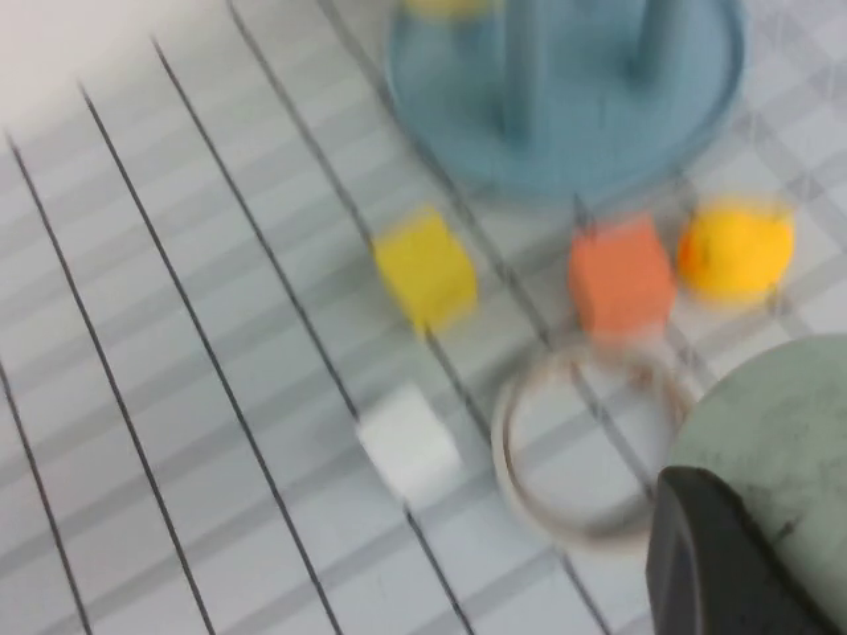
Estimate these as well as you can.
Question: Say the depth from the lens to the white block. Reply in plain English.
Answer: The white block is at a depth of 13.4 inches.

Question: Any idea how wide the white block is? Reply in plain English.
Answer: The true width of the white block is 1.3 inches.

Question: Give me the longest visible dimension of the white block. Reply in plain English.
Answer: The longest side of the white block is approximately 2.0 inches.

